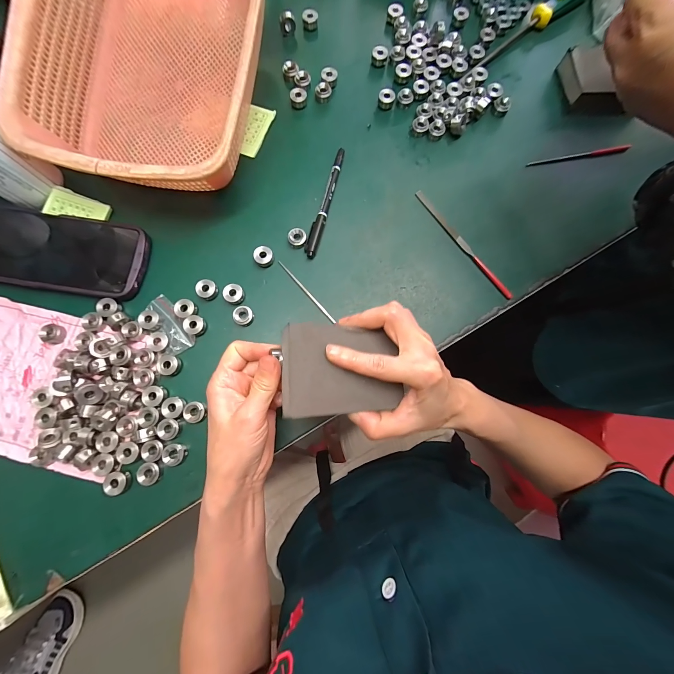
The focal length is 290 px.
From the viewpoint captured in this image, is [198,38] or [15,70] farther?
[198,38]

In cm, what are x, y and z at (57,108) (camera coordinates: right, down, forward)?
(-28.9, -23.6, 29.9)

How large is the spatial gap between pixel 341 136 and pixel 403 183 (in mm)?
95

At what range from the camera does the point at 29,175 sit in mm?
289

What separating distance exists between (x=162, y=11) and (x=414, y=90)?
300 millimetres

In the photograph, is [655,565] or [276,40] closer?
[655,565]

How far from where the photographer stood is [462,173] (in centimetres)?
34.3

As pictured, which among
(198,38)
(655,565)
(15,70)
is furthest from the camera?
(198,38)

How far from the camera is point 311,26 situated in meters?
0.37

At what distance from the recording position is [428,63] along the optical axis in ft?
1.18

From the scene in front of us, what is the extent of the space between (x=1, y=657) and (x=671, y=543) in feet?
5.35

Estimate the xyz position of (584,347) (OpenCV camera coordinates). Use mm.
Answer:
(305, 13, 356)

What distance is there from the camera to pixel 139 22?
32.8 cm

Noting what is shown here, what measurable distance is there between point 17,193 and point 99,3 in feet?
0.76

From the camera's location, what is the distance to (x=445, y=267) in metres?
0.32

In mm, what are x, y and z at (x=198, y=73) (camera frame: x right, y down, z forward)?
(-160, -305, 334)

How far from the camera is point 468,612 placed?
0.16 metres

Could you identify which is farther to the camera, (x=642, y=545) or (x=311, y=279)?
(x=311, y=279)

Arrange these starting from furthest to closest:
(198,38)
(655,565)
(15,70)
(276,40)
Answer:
(276,40) → (198,38) → (15,70) → (655,565)

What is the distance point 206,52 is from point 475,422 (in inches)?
19.18

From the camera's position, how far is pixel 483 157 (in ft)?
1.16

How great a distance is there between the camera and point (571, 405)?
0.40m

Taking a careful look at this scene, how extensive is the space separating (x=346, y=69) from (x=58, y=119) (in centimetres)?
33.4
